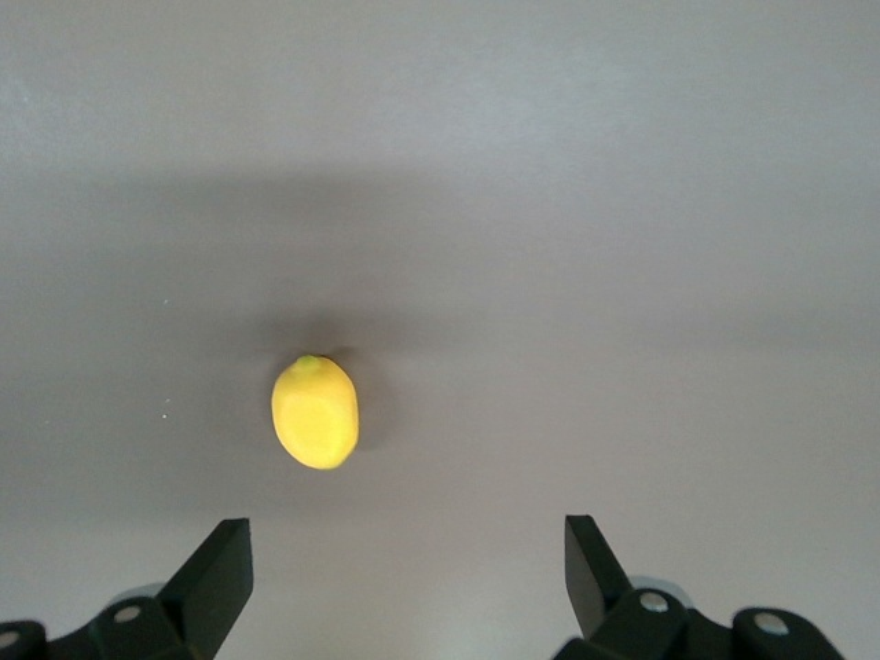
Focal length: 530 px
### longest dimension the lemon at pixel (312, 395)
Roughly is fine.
3 inches

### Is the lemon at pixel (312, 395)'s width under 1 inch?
no

